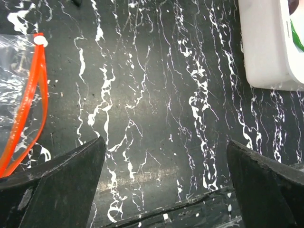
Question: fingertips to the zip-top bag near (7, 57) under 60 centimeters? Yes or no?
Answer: yes

